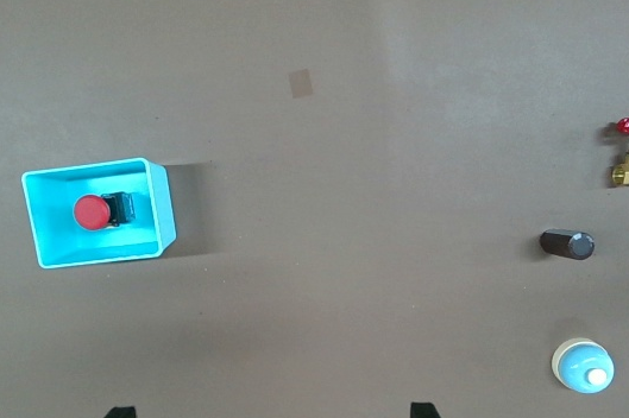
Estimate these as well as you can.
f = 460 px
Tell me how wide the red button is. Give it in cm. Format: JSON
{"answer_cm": 4}
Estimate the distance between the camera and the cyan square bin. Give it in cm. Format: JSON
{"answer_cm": 55}
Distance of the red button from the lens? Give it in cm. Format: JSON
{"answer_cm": 50}
